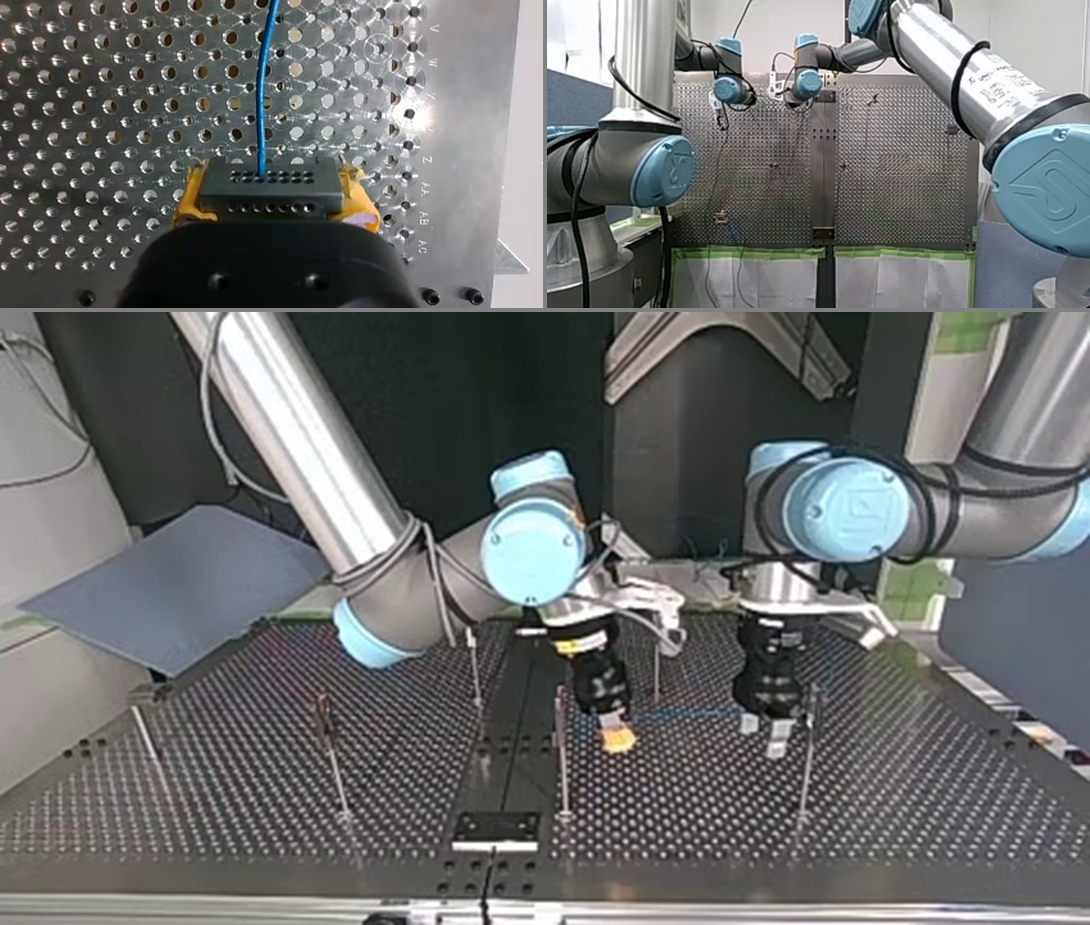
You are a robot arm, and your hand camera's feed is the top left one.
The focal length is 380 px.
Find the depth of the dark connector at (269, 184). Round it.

5 inches

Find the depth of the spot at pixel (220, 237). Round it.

3 inches

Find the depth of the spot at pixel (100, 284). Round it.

11 inches

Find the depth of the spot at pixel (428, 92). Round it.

9 inches

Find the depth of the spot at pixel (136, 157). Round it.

10 inches

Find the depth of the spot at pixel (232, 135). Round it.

10 inches

